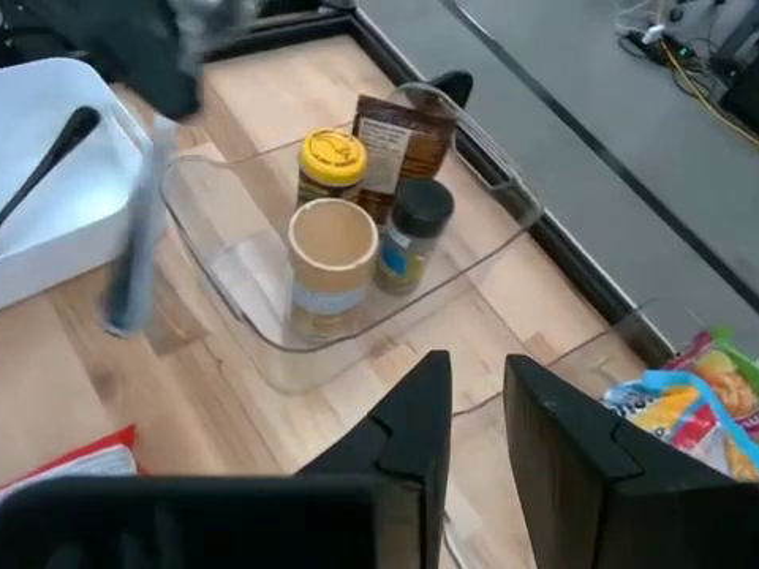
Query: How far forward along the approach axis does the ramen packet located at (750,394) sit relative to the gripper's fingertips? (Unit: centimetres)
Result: ~20.8 centimetres
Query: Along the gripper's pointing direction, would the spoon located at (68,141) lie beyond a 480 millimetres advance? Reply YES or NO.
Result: NO
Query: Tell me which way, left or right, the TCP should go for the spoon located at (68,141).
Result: left
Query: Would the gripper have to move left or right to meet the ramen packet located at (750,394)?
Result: right
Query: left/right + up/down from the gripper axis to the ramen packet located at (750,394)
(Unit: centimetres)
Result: right: 20.9 centimetres, then down: 13.7 centimetres
